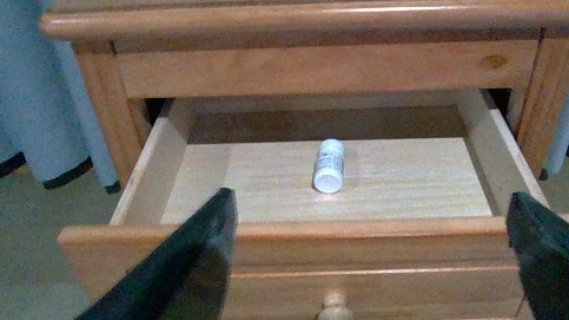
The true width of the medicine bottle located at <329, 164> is 3 cm.
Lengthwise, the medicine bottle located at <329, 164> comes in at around 6 cm.
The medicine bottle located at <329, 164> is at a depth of 48 cm.
